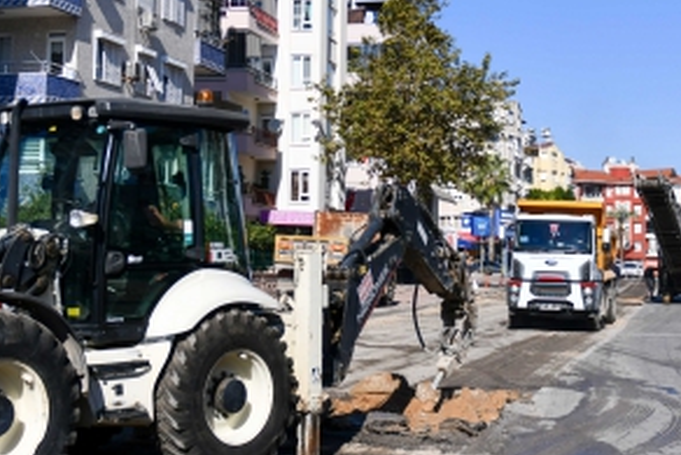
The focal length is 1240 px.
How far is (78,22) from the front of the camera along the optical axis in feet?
127

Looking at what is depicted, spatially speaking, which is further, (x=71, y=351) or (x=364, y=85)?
(x=364, y=85)

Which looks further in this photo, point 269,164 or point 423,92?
point 269,164

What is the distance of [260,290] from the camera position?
33.3 ft

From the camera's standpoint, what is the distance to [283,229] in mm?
61198

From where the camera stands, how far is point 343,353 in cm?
1094

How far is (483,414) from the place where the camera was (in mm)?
12869

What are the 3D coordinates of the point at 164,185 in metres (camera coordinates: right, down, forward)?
(-1.31, -0.32, 9.25)

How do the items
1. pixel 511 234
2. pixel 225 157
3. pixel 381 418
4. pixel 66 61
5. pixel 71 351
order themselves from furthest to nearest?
pixel 66 61 > pixel 511 234 > pixel 381 418 > pixel 225 157 > pixel 71 351

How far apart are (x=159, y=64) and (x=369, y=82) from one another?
7.86 metres

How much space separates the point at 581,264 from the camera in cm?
3017

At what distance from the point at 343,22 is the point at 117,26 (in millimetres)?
30988

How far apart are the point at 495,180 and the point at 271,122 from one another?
17509 mm

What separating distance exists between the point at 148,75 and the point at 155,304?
33.4 m

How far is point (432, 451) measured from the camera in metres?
10.8

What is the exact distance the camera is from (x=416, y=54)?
137 feet

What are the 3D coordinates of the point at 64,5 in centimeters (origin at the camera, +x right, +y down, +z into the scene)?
(-826, -664, 3713)

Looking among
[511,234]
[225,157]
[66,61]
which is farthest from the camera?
[66,61]

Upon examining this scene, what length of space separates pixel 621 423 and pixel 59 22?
2936 centimetres

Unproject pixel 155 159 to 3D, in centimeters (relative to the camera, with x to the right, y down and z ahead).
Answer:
(-136, -50, 915)

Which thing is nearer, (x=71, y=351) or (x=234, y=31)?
(x=71, y=351)

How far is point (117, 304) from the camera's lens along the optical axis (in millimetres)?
8830

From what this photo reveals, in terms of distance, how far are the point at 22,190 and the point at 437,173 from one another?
33.7 meters
